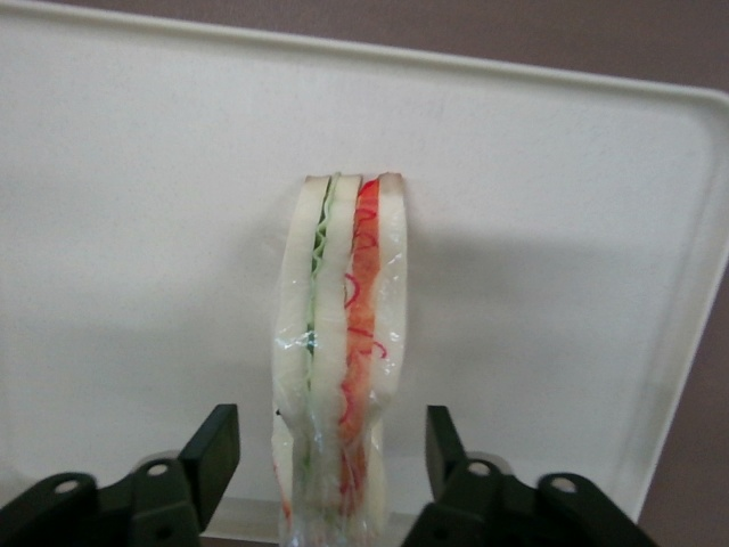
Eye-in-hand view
gripper to the sandwich @ <341, 332> move?? left right up down fwd back
Measure in cm. Tell me briefly. Answer: Should be 0.3 centimetres to the right, 3.5 centimetres up and 0.4 centimetres back.
In 3D, how far are the fingertips from the tray @ <137, 171> in cm? Tell me briefly. Answer: My estimate: 15.0 centimetres.
